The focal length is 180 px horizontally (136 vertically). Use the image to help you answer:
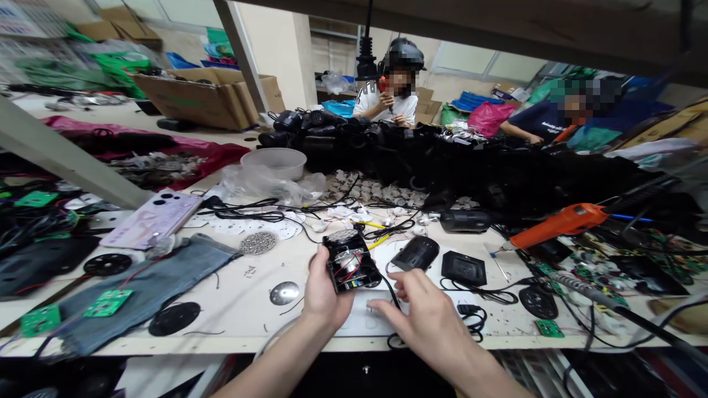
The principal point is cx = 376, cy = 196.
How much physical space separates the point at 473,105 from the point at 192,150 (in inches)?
114.05

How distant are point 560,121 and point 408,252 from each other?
2.102 m

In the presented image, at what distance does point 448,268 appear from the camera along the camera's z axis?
14.83 inches

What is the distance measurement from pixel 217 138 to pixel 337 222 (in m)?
0.763

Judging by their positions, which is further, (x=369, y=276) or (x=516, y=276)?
(x=516, y=276)

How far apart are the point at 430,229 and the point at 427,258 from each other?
5.30 inches

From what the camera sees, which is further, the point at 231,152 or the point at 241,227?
the point at 231,152

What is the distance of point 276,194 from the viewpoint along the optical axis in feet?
1.455

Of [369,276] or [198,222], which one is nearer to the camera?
[369,276]

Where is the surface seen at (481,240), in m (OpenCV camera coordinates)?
(0.288, 0.160, 0.482)

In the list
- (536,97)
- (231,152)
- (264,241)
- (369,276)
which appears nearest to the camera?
(369,276)

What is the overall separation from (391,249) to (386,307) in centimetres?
19.4

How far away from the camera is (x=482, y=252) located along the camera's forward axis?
0.450m

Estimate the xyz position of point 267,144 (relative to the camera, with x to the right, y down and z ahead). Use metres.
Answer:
(-0.406, -0.261, 0.654)

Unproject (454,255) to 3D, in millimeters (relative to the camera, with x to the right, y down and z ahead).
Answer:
(172, 172, 389)

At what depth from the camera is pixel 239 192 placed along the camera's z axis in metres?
0.438

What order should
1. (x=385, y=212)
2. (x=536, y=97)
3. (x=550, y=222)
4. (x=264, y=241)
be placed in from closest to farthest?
(x=550, y=222)
(x=264, y=241)
(x=385, y=212)
(x=536, y=97)

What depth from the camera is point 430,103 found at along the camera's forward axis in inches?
101.06

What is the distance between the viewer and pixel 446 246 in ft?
1.502

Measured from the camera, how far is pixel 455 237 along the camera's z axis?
0.486 m

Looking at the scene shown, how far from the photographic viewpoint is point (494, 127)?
216.1 cm

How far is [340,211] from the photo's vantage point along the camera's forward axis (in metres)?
0.451

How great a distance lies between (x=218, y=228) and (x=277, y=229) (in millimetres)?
125
